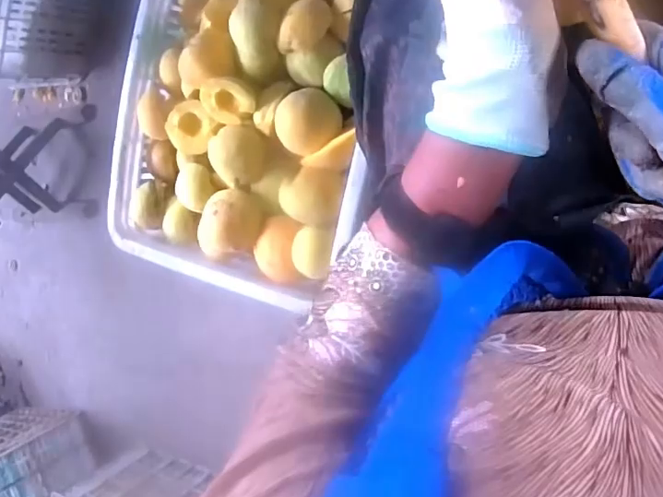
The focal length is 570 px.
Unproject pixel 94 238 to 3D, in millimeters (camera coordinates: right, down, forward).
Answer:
(-507, -32, 1129)

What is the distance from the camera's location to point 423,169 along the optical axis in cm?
27.8

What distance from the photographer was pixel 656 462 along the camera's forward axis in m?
0.17

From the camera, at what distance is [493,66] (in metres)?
0.24

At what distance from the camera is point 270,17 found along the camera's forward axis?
558mm

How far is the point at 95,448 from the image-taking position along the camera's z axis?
4.249ft

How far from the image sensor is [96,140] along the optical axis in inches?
42.26

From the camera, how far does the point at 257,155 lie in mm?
624

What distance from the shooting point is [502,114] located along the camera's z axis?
24.4cm

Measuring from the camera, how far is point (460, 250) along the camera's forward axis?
0.933 feet
